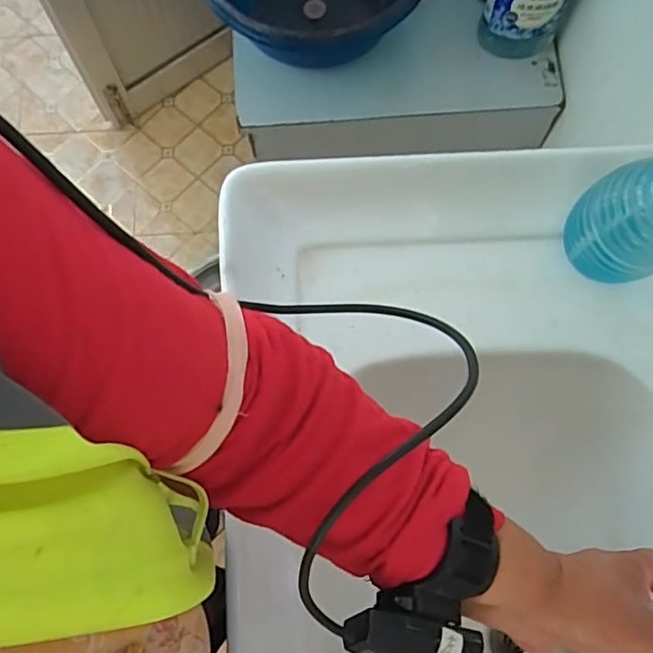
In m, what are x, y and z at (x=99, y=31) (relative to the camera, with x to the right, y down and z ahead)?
(-0.497, -0.636, 1.334)

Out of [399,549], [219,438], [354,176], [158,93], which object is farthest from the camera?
[158,93]

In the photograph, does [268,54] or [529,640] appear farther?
[268,54]

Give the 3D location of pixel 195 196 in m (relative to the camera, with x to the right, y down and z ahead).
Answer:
(-0.329, -0.318, 1.493)

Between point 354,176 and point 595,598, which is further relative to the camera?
point 354,176

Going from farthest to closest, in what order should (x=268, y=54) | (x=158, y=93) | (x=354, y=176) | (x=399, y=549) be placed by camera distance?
1. (x=158, y=93)
2. (x=268, y=54)
3. (x=354, y=176)
4. (x=399, y=549)

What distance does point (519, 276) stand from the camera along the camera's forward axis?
1.587ft

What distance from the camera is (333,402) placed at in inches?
11.18

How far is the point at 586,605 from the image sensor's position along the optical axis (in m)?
0.300

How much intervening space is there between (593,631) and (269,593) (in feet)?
0.736

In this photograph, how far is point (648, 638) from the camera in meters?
0.291

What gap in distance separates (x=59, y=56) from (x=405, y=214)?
156.1 centimetres

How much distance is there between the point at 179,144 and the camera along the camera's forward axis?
1.511 m

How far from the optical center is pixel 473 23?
3.196 feet

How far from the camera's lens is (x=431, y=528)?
0.938 ft

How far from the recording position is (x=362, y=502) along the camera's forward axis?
0.932 feet

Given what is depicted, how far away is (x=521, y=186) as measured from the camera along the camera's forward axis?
484 mm

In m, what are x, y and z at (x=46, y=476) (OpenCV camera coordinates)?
(-0.074, 0.041, 0.150)

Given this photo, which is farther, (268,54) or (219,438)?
(268,54)

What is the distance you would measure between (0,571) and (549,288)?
1.454ft

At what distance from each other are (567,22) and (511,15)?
100 millimetres

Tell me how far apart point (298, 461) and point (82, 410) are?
0.389 feet

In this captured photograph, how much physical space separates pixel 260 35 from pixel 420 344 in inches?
22.29
